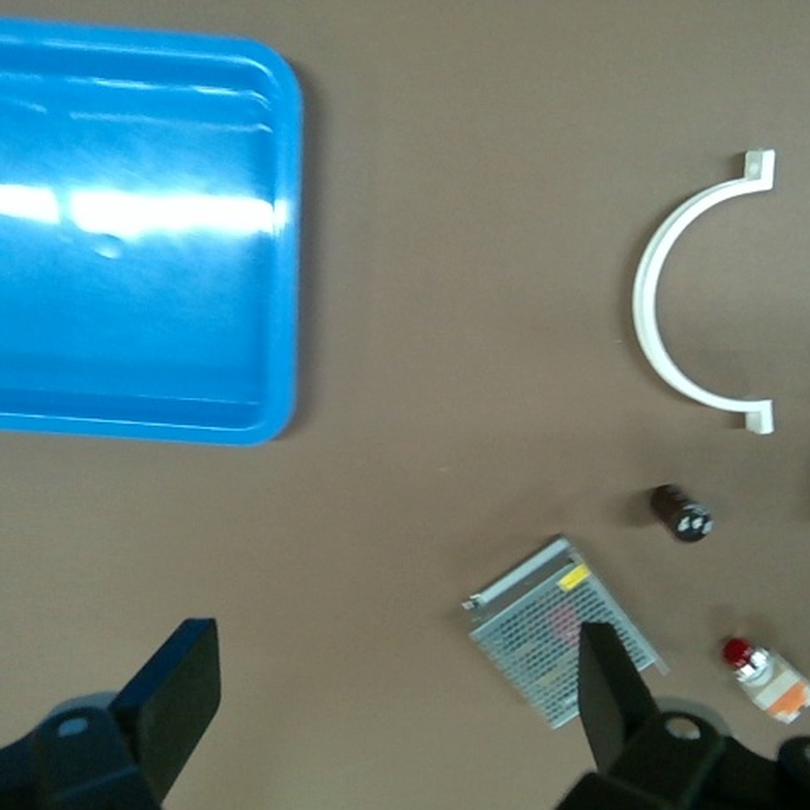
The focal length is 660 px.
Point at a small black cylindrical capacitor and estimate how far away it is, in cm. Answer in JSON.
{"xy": [688, 517], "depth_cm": 46.6}
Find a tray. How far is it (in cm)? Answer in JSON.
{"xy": [97, 178], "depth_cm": 45.1}
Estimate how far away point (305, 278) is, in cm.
46.9
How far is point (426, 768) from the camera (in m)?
0.566
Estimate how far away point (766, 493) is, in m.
0.514
